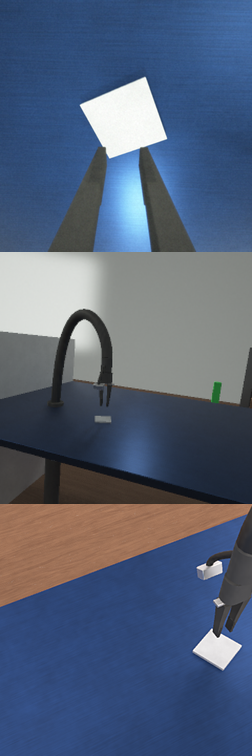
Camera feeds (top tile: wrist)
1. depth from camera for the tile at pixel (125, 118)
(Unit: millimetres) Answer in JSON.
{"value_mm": 174}
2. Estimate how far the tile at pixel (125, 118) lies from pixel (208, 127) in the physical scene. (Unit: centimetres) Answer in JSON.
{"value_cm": 10.3}
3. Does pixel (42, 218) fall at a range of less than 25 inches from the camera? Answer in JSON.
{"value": true}
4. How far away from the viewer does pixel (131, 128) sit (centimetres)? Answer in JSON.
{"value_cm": 17.9}
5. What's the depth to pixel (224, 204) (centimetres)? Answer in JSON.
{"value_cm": 23.7}
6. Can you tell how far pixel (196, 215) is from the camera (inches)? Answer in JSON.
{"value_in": 9.8}
